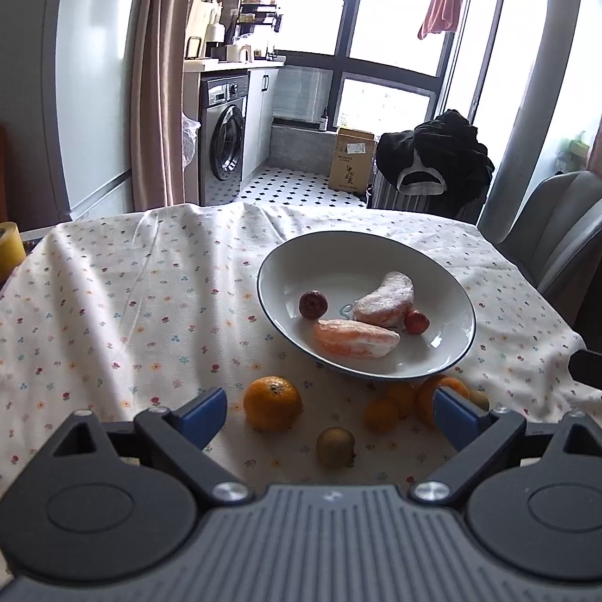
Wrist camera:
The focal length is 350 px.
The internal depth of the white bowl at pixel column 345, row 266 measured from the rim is 3.3 centimeters.
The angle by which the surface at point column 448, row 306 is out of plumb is 49 degrees.
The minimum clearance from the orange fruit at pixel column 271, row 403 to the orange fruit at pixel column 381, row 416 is 4.7 centimeters.
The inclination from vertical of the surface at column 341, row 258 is 53 degrees.
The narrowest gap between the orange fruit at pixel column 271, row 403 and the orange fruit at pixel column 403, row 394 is 6.9 centimeters.
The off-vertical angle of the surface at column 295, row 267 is 50 degrees.
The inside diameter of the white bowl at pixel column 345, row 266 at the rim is 19.4 centimeters.
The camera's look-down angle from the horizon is 40 degrees.
